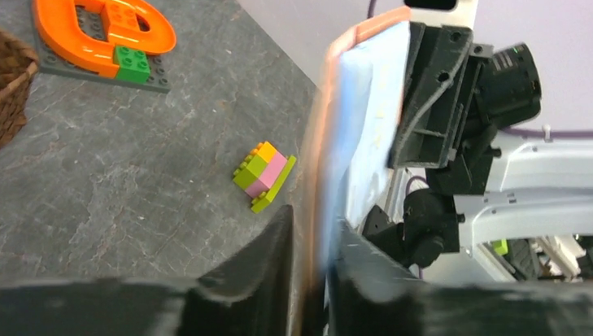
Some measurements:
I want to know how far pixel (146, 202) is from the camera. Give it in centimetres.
roughly 34.6 centimetres
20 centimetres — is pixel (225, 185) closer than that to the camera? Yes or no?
no
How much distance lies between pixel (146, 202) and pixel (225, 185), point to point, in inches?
roughly 3.8 inches
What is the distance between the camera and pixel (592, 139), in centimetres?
roughly 34.2 centimetres
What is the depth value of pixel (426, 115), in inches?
roughly 9.8 inches
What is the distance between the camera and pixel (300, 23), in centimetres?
roughly 68.6 centimetres
